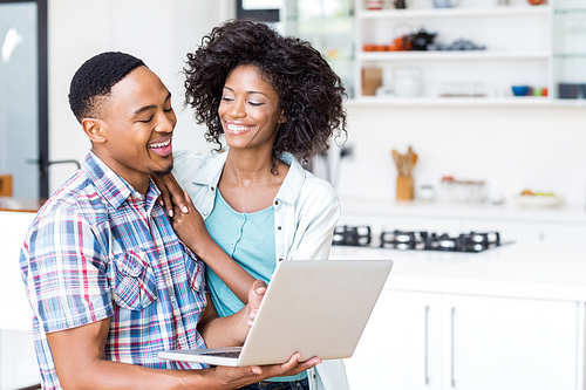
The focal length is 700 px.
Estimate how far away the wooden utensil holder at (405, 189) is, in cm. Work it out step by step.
Endpoints: (405, 175), (405, 200)
Real size ≈ 16.6 cm
Size in the image = 200 - 175 = 25 px
Depth = focal length × real size / size in the image = 700 × 16.6 / 25 = 464.8 cm
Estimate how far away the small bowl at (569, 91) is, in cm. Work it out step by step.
Endpoints: (558, 90), (578, 90)
Real size ≈ 11.9 cm
Size in the image = 578 - 558 = 20 px
Depth = focal length × real size / size in the image = 700 × 11.9 / 20 = 416.5 cm
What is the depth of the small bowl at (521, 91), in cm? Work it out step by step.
Endpoints: (511, 90), (531, 90)
Real size ≈ 12.3 cm
Size in the image = 531 - 511 = 20 px
Depth = focal length × real size / size in the image = 700 × 12.3 / 20 = 430.5 cm
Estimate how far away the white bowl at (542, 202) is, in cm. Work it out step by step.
Endpoints: (516, 201), (563, 201)
Real size ≈ 28.1 cm
Size in the image = 563 - 516 = 47 px
Depth = focal length × real size / size in the image = 700 × 28.1 / 47 = 418.5 cm
